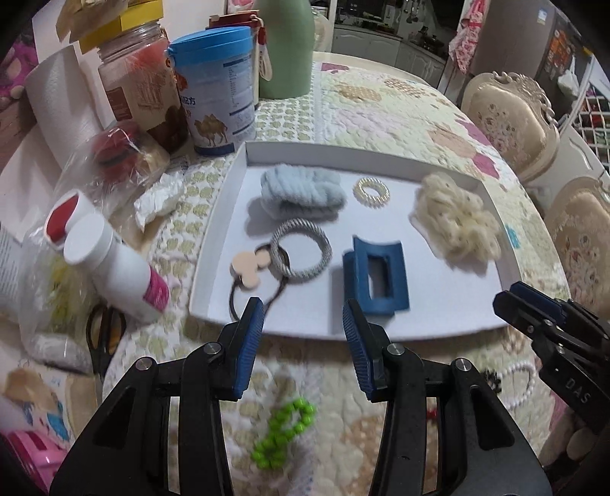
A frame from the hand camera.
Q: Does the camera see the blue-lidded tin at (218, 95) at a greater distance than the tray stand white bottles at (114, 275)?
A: Yes
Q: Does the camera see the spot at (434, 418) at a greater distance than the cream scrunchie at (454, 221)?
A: No
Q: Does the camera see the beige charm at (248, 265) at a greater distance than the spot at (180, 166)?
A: No
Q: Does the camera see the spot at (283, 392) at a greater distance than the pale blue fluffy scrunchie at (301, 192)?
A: No
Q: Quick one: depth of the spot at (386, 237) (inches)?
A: 9.2in
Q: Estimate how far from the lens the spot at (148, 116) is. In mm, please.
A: 230mm
